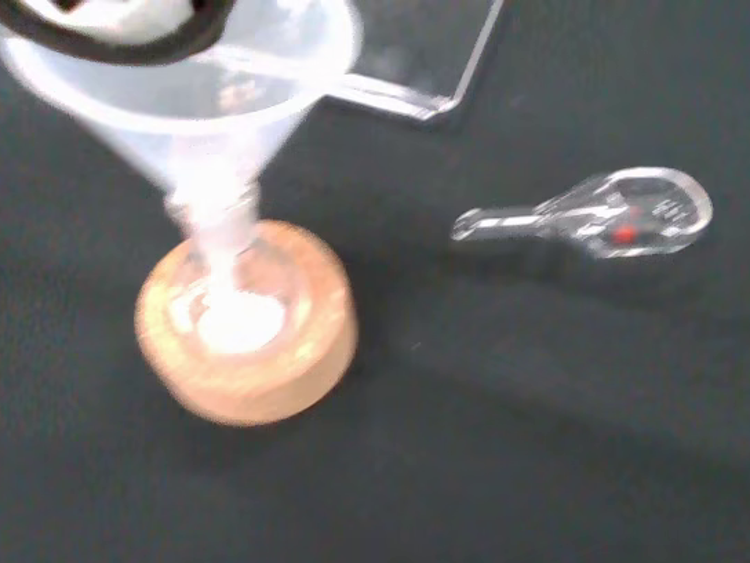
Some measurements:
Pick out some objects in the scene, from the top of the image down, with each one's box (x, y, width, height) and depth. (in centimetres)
- clear plastic tray: [332, 0, 173, 121], 42.9 cm
- clear plastic scoop: [451, 167, 262, 91], 36.3 cm
- round cork stand: [135, 221, 222, 205], 31.3 cm

